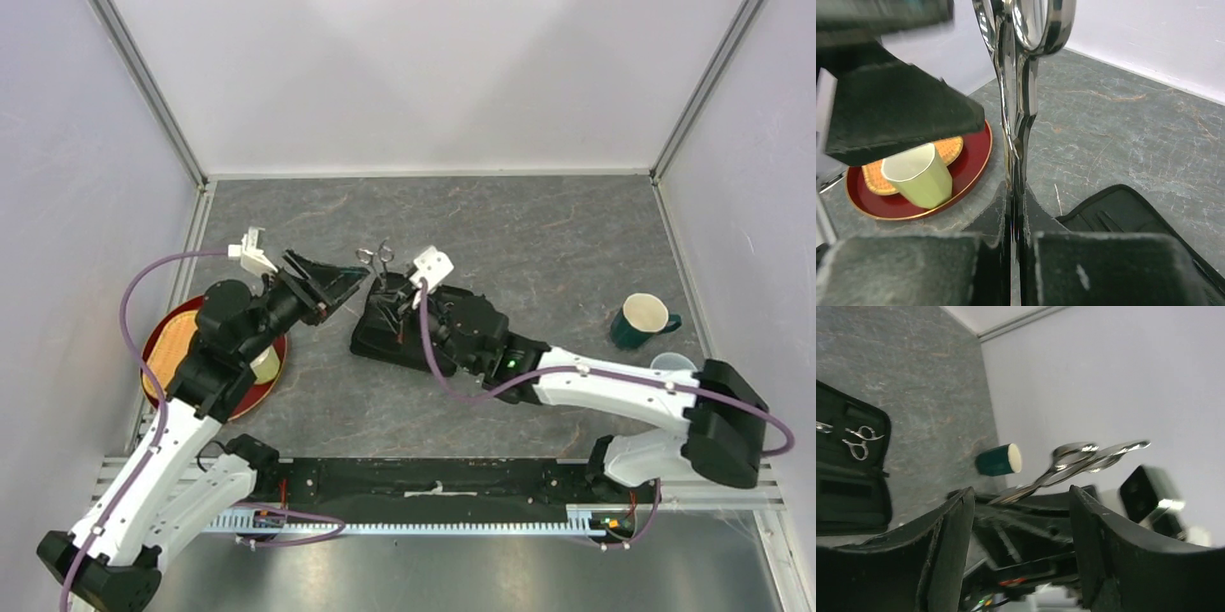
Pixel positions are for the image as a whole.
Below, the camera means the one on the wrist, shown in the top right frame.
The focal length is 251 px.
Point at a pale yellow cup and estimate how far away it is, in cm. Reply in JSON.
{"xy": [919, 175], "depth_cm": 34.8}
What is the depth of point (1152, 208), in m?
0.371
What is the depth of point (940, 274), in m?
0.031
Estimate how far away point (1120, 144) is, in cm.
47.6
